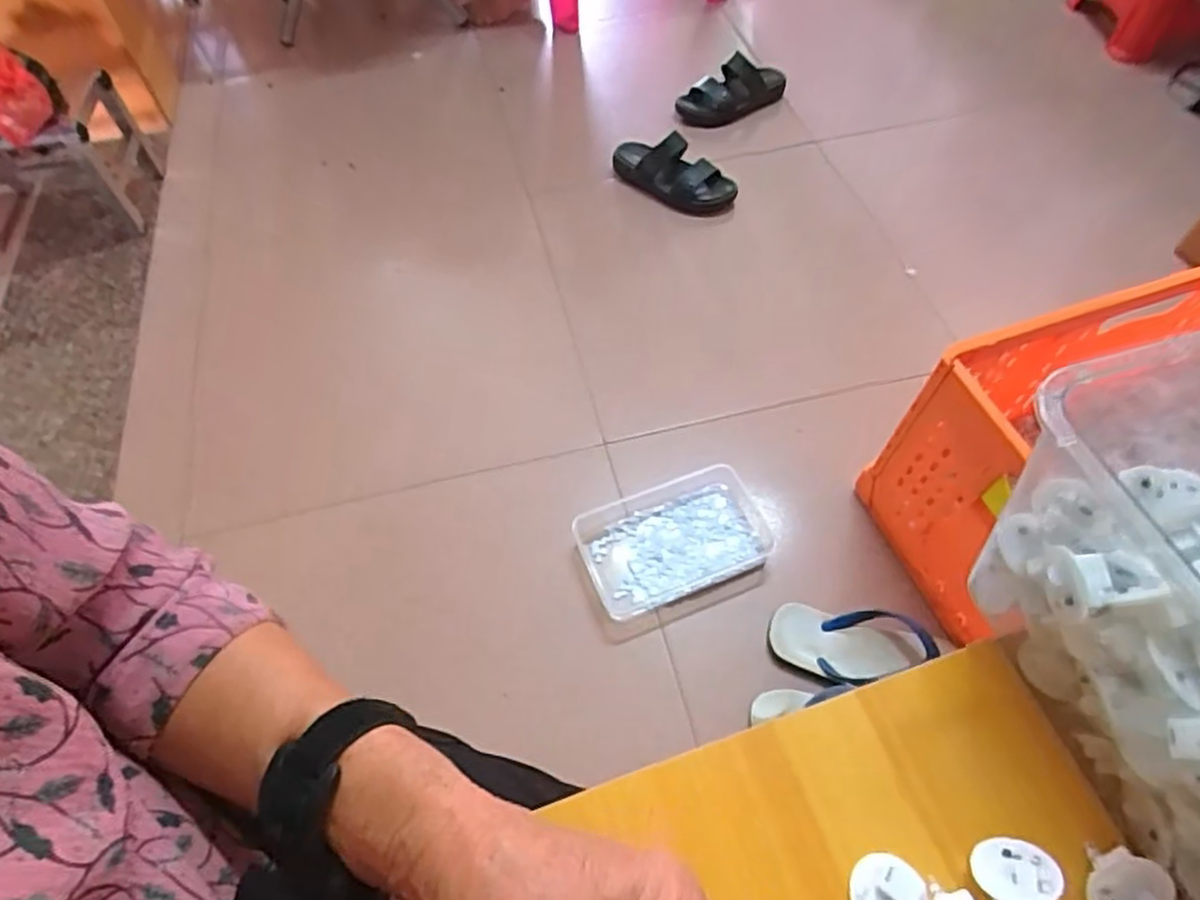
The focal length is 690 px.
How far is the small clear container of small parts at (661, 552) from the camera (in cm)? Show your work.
Opposite edges: (587, 576), (758, 508)
Real size ≈ 24.3 cm
Size in pixels = √((758 − 587)² + (576 − 508)²) = 184 px
Depth = focal length × real size / size in pixels = 690 × 24.3 / 184 = 91.1 cm
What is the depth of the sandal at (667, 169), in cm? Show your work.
Opposite edges: (621, 143), (732, 206)
Real size ≈ 24.1 cm
Size in pixels = √((732 − 621)² + (206 − 143)²) = 128 px
Depth = focal length × real size / size in pixels = 690 × 24.1 / 128 = 129.9 cm
